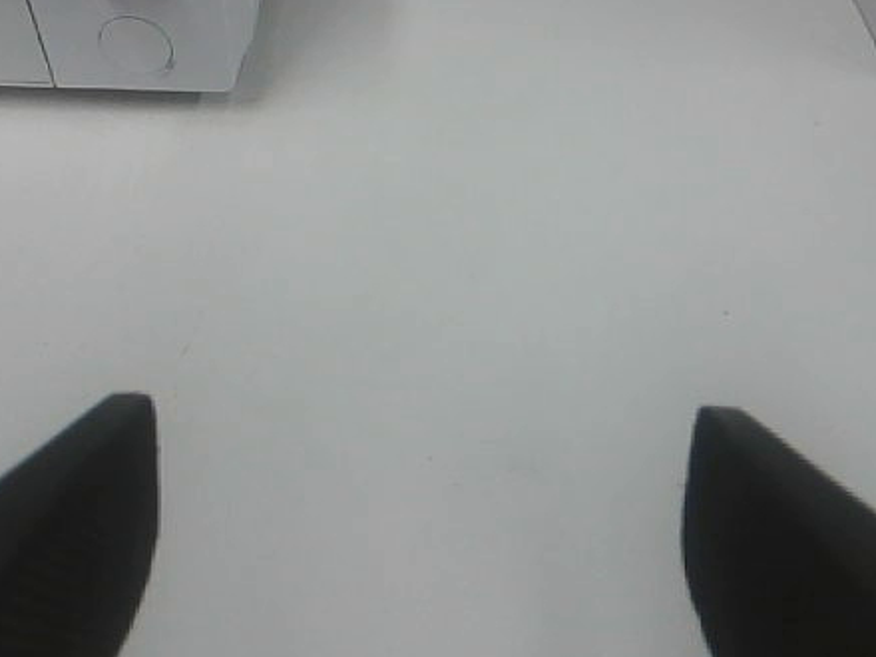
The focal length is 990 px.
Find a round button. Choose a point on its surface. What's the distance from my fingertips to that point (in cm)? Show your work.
Where the fingertips would meet: pixel (433, 471), depth ≈ 12.0 cm
Round button: pixel (134, 42), depth ≈ 47.5 cm
Ahead = object depth − fingertip depth = 47.5 − 12.0 = 35.5 cm
Right of the fingertips ≈ -14.2 cm
Down from the fingertips ≈ -11.2 cm
Distance = √(ahead² + right² + down²) = √(35.5² + (-14.2)² + (-11.2)²) = 39.8 cm
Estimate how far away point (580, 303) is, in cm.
41.7
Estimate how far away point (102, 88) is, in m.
0.509
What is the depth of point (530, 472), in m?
0.363
